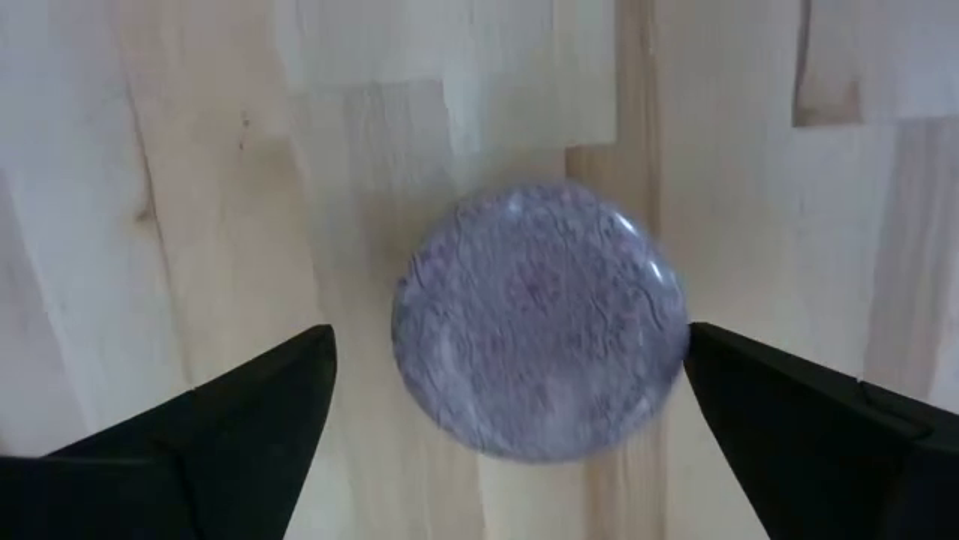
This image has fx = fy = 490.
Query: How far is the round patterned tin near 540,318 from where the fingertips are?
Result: 15 millimeters
